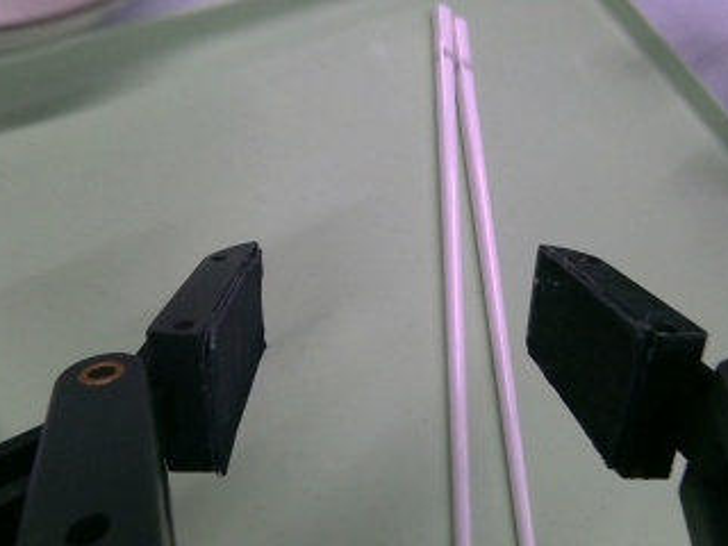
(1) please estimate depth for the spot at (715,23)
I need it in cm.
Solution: 36.6 centimetres
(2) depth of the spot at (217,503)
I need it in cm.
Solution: 12.2 centimetres
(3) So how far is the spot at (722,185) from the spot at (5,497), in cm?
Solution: 34.7 centimetres
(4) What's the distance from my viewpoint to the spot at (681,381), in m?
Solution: 0.072 metres
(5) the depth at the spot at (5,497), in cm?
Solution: 6.0 centimetres
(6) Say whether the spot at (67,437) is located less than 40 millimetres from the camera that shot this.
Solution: no
